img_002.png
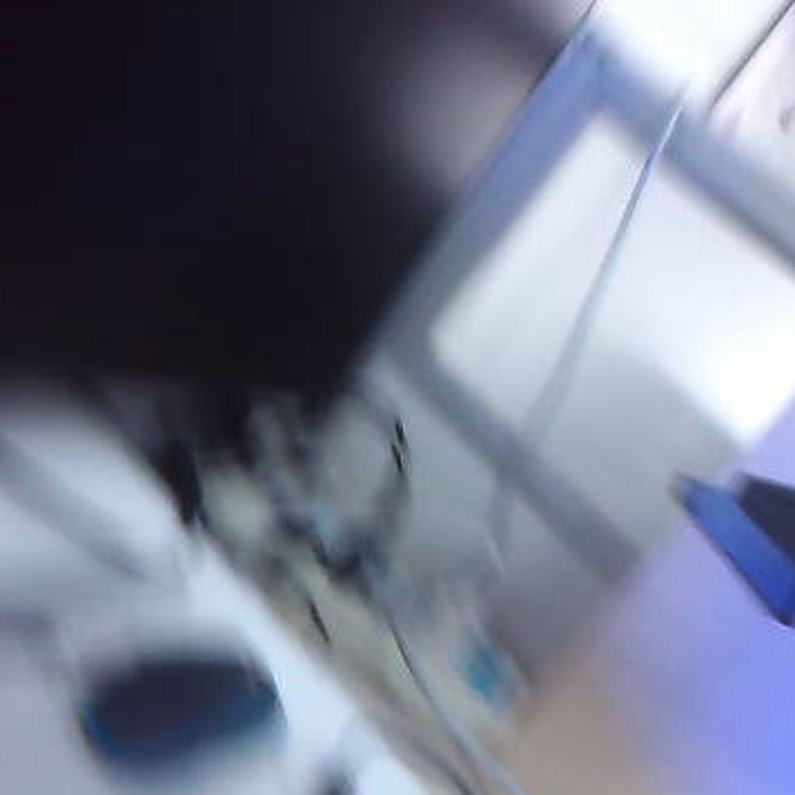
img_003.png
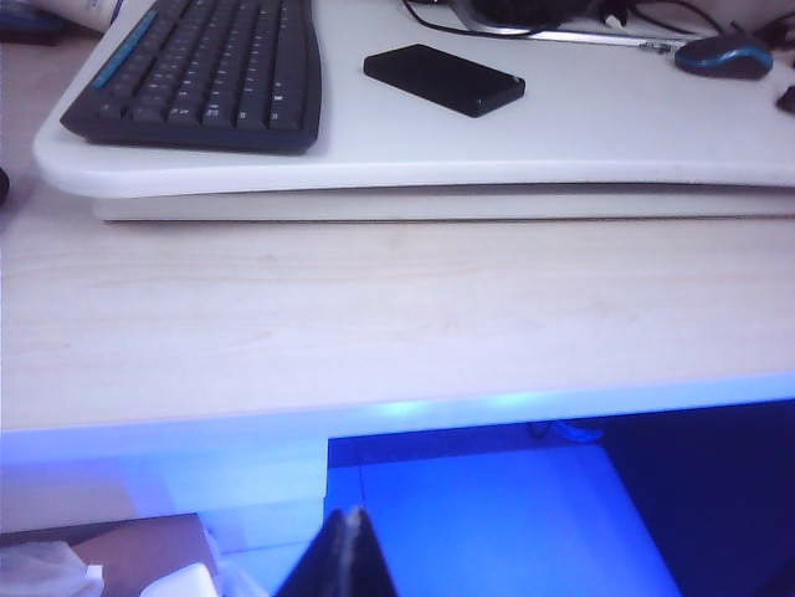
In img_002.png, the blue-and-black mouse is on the left.
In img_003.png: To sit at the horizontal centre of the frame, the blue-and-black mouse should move left.
